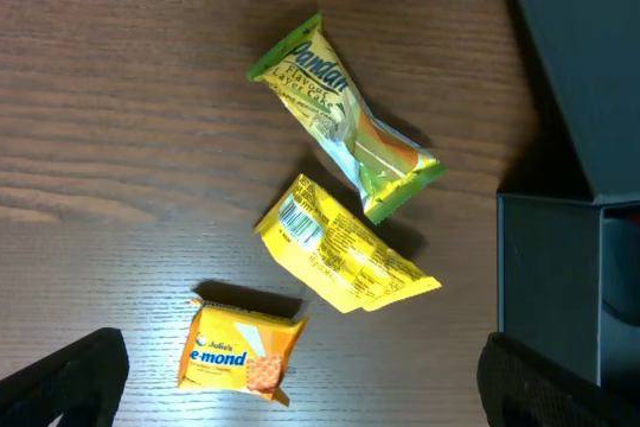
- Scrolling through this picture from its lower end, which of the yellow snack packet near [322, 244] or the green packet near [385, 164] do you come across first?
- The yellow snack packet
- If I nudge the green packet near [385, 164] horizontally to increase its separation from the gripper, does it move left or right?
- Right
